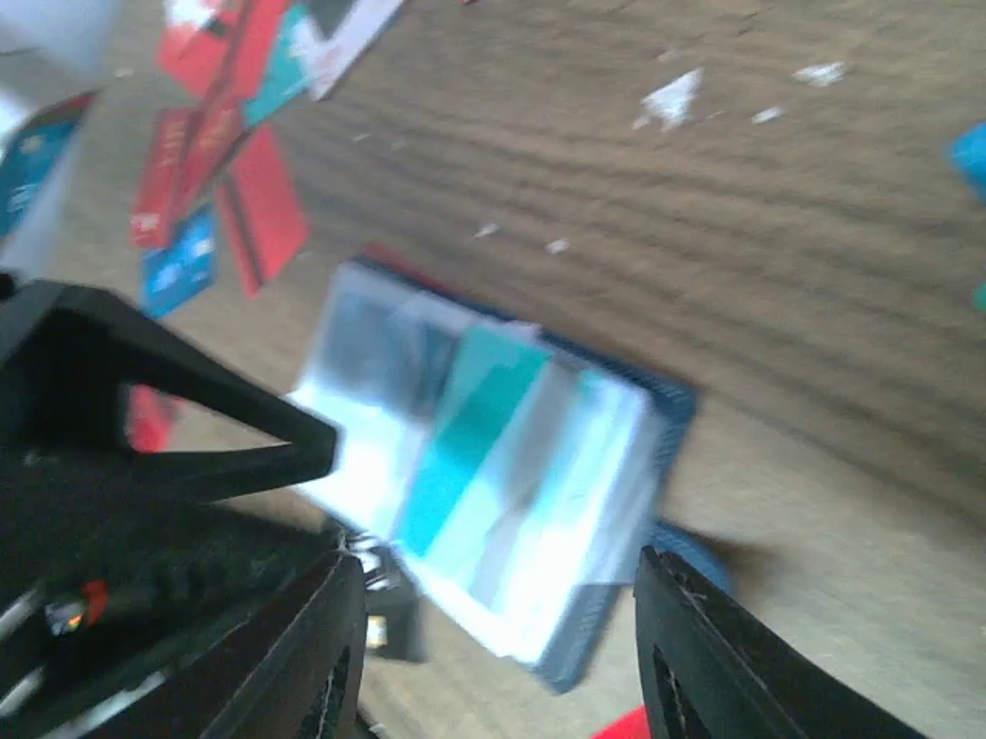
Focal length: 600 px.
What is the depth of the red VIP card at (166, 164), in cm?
39.1
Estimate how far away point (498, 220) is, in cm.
22.6
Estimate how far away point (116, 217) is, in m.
0.43
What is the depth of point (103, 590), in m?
0.12
